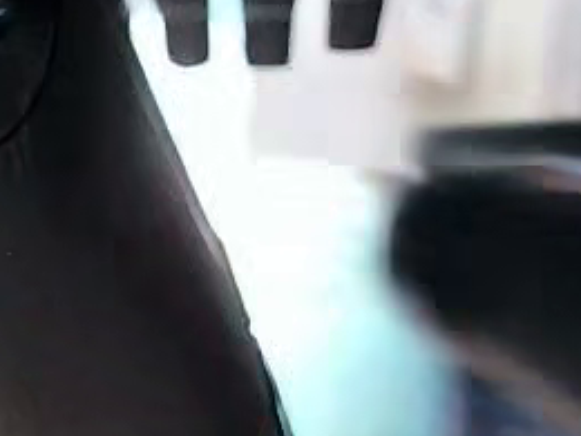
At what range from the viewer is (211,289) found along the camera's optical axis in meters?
0.075

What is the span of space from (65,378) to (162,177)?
24mm

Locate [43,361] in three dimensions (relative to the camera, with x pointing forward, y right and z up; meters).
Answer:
(0.071, -0.027, -0.015)

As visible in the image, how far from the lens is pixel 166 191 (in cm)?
7.3

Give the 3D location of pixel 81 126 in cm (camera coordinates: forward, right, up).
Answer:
(6.4, -2.1, 0.9)

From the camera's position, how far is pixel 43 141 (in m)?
0.062

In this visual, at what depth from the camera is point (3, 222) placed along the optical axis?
63mm

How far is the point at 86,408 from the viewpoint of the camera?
0.075 meters

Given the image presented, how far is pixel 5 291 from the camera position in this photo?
0.066 m

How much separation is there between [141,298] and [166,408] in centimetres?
1.4

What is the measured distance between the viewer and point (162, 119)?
7.4 cm

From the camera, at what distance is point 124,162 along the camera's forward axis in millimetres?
69

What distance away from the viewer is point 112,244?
0.069 metres

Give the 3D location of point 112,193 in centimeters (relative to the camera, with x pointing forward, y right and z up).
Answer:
(6.9, -1.9, 0.3)
